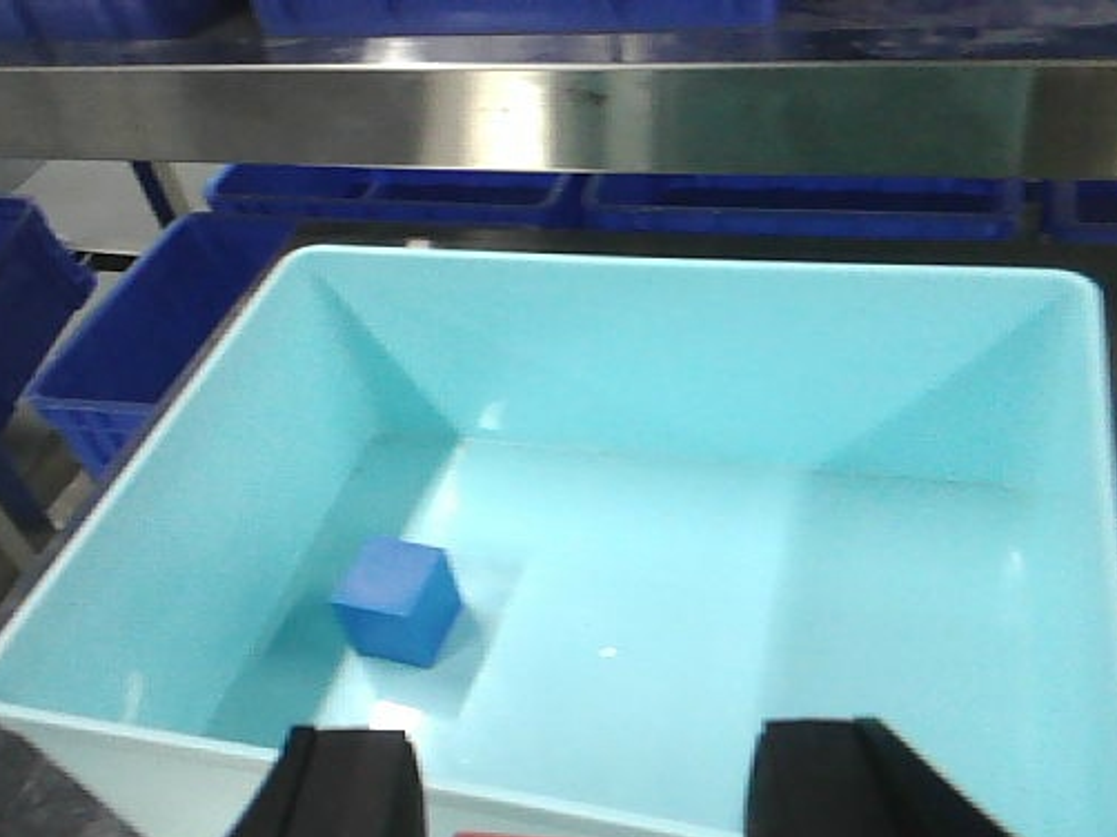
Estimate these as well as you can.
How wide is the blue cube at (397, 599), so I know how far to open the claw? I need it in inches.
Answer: 2.1
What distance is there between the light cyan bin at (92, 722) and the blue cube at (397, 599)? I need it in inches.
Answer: 4.9
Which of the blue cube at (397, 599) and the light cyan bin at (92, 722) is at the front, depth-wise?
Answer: light cyan bin
